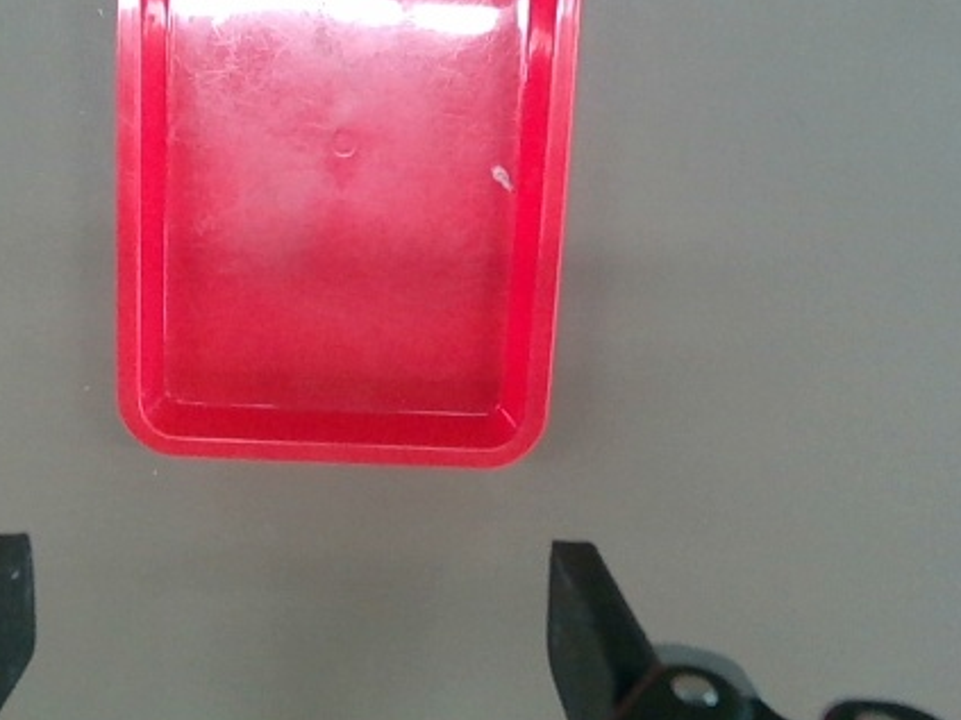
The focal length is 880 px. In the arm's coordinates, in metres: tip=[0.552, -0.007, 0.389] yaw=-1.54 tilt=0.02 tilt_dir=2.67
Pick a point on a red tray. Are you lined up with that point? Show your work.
Red tray: pixel (348, 71)
Spot straight below the gripper: (340, 253)
Error right in the picture ≈ 0.006 m
Error up in the picture ≈ 0.112 m
Picture right, in the arm's axes = (cos(yaw), sin(yaw)) = (cos(-1.54), sin(-1.54)) = (0.031, -1.000)
Picture up, in the arm's axes = (-sin(yaw), cos(yaw)) = (1.000, 0.031)
Move = error right × picture right + error up × picture up = 0.006 × (0.031, -1.000) + 0.112 × (1.000, 0.031) = (0.112, -0.003) m
New position = tip + move = (0.552, -0.007) + (0.112, -0.003) = (0.664, -0.010) m
Distance to move = √(0.112² + (-0.003)²) = 0.112 m
Lined up (within 0.02 m)? 0.112 ≥ 0.02, so no
